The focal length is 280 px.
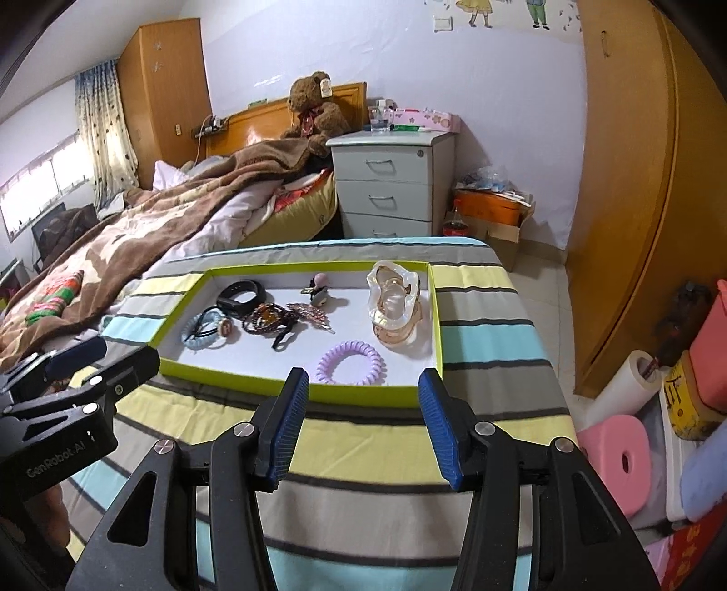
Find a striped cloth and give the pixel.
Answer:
[355, 455]

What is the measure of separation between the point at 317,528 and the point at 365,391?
0.326ft

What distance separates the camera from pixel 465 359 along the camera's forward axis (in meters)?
0.22

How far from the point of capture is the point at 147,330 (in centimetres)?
29.0

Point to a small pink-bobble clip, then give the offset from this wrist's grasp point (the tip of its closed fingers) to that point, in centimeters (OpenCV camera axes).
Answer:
[321,282], offset (-4.2, -5.9, 14.8)

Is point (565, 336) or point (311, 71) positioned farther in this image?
point (311, 71)

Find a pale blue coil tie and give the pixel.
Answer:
(200,339)

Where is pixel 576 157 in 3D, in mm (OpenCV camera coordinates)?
(949, -651, 831)

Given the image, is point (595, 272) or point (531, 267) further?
point (531, 267)

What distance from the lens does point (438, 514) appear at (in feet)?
0.43

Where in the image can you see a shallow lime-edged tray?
(341, 393)

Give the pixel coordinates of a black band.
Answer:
[242, 293]

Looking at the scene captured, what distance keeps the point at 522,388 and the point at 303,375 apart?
0.18 metres

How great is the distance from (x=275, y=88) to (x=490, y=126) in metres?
1.31

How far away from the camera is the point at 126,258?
1.909 ft

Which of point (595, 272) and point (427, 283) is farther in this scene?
point (595, 272)

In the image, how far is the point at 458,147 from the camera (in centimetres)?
110.1

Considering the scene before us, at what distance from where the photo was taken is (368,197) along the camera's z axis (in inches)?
39.35

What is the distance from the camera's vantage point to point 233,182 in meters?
0.83

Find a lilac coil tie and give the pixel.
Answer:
[351,363]

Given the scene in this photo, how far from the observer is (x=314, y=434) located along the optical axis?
18.4cm

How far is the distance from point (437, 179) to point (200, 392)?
0.96m

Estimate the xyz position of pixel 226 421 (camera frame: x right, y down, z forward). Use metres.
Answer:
(-0.109, 0.094, 0.194)
